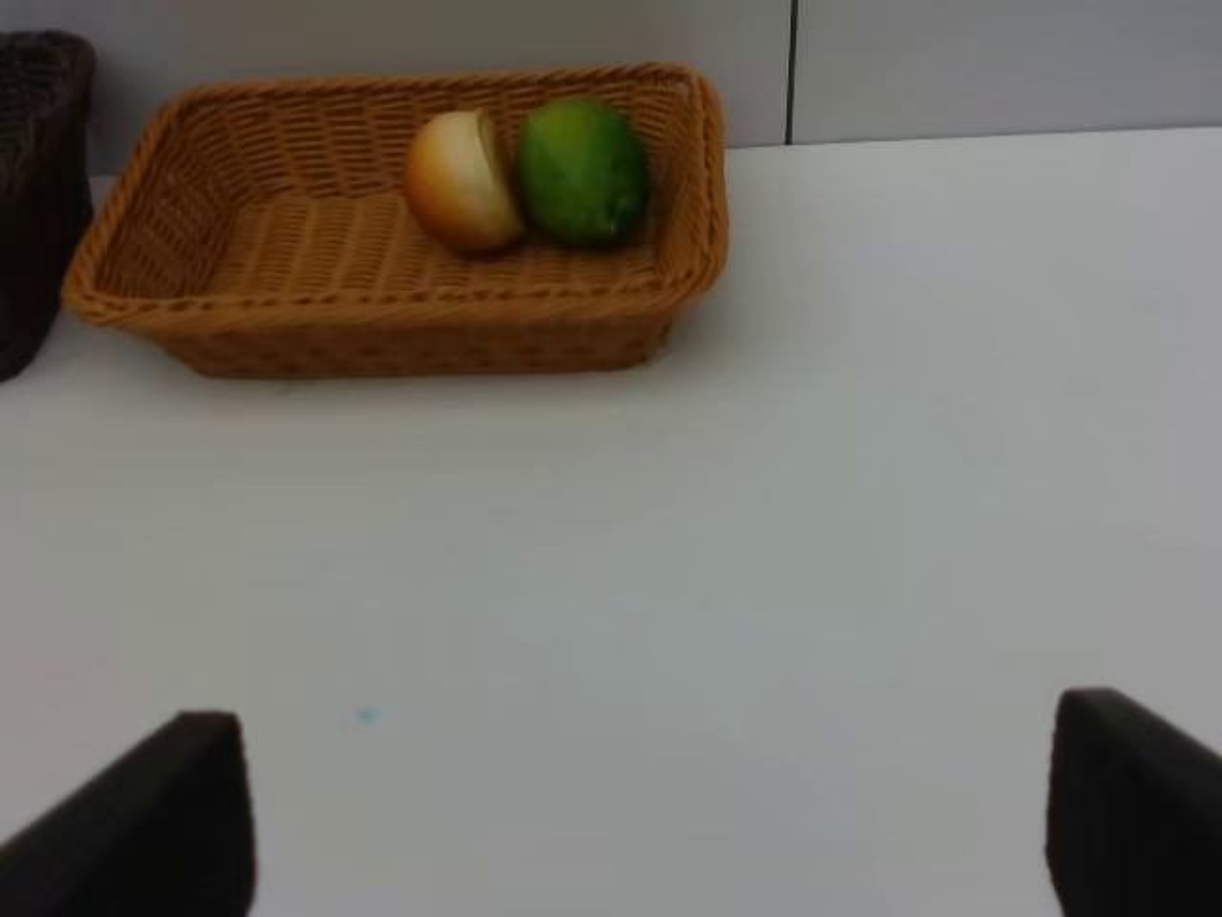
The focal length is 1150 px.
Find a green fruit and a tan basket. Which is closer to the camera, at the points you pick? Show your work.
Green fruit: at (583, 163), depth ~ 52.2 cm
Tan basket: at (256, 243), depth ~ 58.5 cm
Compare the depths: 52.2 < 58.5
Answer: green fruit
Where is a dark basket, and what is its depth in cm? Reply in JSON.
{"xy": [44, 65], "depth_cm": 56.6}
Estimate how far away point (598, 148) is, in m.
0.52
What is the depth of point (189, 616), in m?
0.44
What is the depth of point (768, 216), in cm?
58.5
